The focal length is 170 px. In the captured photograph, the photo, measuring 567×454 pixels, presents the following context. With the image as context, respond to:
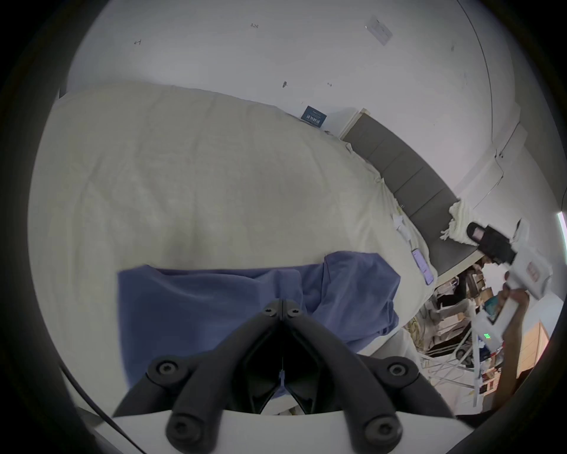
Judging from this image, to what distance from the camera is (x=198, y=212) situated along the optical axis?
0.224 meters

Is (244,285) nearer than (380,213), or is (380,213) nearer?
(244,285)

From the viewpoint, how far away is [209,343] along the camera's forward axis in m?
0.132

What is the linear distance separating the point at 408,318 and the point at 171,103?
1.004 meters

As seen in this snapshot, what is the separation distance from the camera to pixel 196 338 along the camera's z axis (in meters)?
0.129

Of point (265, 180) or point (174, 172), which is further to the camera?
point (265, 180)

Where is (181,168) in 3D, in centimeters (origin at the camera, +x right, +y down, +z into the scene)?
(-18.1, -10.3, 24.8)

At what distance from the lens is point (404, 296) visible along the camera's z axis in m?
0.374

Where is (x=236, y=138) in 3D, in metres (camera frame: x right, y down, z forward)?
(-0.126, -0.238, 0.395)

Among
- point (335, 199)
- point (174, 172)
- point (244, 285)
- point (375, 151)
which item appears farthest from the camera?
point (375, 151)

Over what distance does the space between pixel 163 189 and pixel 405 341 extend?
2.154ft

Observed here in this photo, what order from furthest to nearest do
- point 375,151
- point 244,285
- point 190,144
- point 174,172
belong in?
point 375,151
point 190,144
point 174,172
point 244,285

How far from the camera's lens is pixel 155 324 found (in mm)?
115

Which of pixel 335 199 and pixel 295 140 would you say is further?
pixel 295 140

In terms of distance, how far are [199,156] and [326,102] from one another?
3.579 feet

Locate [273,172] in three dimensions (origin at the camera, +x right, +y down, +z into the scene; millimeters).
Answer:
(-24, -130, 379)

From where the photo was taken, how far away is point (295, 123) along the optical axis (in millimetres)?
788

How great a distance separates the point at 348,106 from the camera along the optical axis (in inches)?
38.86

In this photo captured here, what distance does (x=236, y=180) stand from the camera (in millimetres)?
302

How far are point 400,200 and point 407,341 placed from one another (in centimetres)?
67.8

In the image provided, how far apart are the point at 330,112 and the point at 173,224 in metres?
1.273

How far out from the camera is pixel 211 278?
0.172 meters

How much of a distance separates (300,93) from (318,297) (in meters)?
1.163
